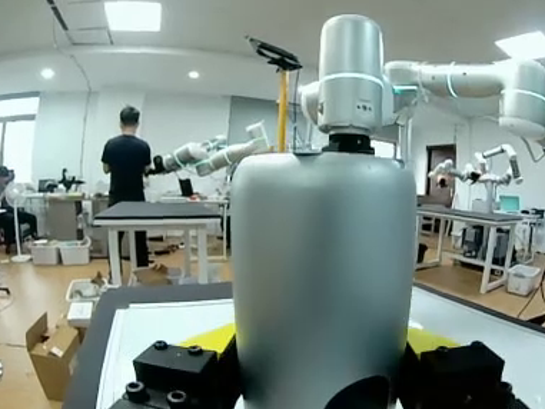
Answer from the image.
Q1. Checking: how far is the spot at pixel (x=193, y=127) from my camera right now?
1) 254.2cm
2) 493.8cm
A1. 2

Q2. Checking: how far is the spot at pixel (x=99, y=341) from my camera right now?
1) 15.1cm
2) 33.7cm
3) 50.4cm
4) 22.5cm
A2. 2

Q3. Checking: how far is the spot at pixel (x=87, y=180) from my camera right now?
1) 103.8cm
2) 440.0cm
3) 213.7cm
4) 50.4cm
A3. 2

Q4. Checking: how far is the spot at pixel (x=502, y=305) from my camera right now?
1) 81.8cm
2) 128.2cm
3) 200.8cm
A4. 3

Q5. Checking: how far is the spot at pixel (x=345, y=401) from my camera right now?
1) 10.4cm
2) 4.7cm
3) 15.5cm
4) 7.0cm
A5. 4

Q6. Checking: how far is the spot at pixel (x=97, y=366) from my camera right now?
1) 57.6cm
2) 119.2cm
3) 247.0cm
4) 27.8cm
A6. 4

